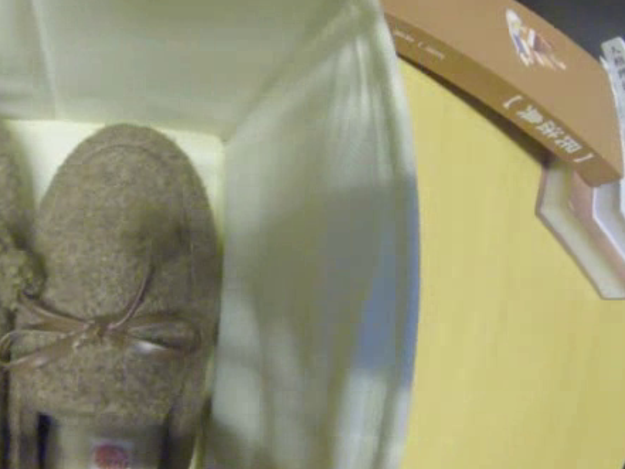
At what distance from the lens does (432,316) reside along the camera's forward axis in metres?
0.322

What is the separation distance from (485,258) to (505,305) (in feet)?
0.156

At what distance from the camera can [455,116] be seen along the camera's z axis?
370 mm

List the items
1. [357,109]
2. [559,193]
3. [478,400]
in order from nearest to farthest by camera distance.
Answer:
[357,109] → [478,400] → [559,193]

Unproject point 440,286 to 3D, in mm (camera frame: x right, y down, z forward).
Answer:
(94, 40, 330)

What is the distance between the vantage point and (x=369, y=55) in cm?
12.1

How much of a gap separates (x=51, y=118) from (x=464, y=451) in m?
0.380

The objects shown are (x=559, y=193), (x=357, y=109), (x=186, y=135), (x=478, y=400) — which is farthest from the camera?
(x=559, y=193)

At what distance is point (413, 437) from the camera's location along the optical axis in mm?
299

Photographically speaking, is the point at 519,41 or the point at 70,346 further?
the point at 519,41

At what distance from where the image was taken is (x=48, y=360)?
0.435 feet

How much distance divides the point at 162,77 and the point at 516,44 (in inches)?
13.15

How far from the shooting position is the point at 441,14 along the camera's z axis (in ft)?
1.081

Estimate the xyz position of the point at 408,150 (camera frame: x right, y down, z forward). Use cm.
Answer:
(2.3, -2.3, 10.8)

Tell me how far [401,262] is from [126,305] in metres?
0.096

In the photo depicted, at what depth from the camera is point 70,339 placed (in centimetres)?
13.7

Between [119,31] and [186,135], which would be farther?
[186,135]

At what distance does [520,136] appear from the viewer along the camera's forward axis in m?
0.411

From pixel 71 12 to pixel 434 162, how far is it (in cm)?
28.1

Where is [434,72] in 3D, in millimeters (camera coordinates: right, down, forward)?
(112, -159, 369)

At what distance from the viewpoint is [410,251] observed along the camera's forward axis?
102 mm

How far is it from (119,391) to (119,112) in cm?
14.6
